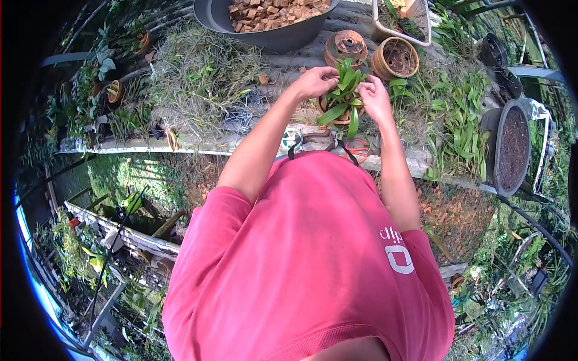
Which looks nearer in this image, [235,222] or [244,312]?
[244,312]

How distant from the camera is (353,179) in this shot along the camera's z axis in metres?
0.35

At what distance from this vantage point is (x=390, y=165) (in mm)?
384

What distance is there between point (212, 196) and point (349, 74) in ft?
1.43

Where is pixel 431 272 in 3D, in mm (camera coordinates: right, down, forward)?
(207, 138, 213)

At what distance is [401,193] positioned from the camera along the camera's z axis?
365 mm

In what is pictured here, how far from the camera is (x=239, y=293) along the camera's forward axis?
6.27 inches

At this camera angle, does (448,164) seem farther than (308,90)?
Yes

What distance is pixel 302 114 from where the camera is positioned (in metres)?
0.68

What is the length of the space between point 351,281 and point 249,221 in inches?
6.93

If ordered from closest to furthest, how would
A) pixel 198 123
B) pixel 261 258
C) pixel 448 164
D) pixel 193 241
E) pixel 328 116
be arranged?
pixel 261 258 → pixel 193 241 → pixel 328 116 → pixel 198 123 → pixel 448 164

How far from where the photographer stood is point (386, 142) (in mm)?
387

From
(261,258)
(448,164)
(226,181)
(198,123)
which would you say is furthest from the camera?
(448,164)

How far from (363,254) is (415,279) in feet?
0.29

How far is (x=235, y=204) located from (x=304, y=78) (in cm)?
29.8

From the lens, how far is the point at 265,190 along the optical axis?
0.42m

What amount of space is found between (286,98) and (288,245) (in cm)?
28.8

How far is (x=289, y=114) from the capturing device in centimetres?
36.2

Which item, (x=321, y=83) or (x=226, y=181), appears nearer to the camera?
(x=226, y=181)

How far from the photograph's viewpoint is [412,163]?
0.74 meters

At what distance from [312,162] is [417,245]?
274 mm

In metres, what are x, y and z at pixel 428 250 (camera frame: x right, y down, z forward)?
(0.247, 0.125, 0.276)

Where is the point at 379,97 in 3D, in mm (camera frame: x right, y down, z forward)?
(191, -210, 381)
